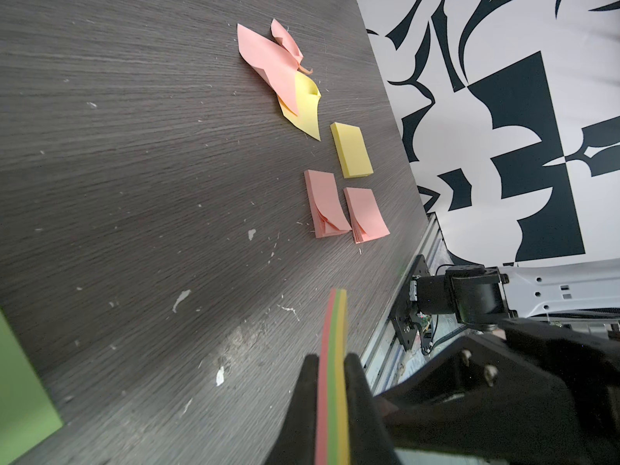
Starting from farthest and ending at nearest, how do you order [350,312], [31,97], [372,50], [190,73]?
[372,50] → [350,312] → [190,73] → [31,97]

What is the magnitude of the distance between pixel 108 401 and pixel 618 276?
1.645ft

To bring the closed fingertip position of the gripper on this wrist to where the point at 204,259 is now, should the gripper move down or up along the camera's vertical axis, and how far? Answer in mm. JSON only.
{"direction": "up", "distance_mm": 29}

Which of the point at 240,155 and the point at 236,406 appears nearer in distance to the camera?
the point at 236,406

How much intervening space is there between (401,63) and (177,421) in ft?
2.488

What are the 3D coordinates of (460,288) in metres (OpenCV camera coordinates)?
(0.236, 0.082, 0.393)

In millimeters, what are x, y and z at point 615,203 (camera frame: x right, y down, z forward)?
(643, -56, 501)

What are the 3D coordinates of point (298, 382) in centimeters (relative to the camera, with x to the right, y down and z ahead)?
(-0.3, 4.2, 8.0)

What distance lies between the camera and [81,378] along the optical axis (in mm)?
143

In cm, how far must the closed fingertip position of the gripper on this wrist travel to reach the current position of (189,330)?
12.5

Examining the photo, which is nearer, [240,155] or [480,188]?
[240,155]

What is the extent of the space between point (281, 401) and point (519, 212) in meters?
0.681

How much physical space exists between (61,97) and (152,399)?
171mm

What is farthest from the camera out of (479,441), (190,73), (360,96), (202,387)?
(360,96)

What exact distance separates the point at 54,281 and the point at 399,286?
43.2 centimetres

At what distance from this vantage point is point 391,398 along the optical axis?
0.391 feet

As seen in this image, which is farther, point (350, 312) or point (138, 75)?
point (350, 312)

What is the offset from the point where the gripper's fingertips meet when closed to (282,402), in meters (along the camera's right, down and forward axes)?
(-0.029, 0.089, 0.134)

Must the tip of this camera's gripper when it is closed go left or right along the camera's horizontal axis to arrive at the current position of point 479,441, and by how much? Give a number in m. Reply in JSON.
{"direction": "right", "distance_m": 0.052}

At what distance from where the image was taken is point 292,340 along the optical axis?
0.823 feet

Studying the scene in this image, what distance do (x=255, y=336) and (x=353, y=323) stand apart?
15.1 centimetres

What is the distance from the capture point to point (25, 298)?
0.437 ft

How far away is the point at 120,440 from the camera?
149mm

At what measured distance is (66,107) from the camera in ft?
0.513

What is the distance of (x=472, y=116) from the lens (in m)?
0.589

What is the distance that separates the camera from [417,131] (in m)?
0.669

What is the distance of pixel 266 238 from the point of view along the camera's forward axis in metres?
0.250
